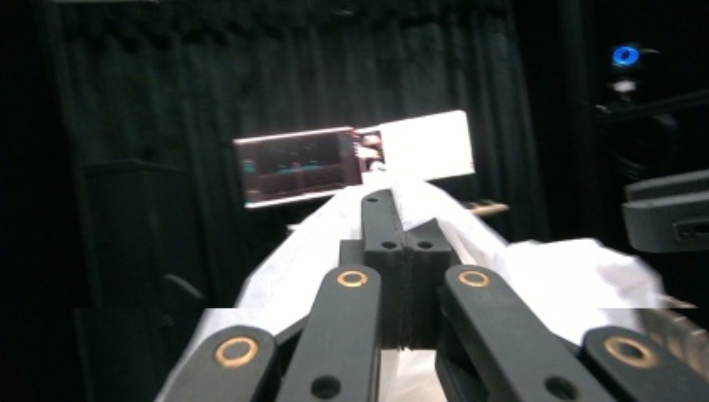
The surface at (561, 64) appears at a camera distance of 1.4 meters.
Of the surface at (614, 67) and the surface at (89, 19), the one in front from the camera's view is the surface at (614, 67).
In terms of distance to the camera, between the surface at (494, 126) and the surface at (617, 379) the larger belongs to the surface at (494, 126).
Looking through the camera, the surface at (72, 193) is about 1.1 meters away.
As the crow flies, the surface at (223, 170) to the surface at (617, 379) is 2.1 meters.
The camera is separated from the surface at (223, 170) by 2.0 meters.
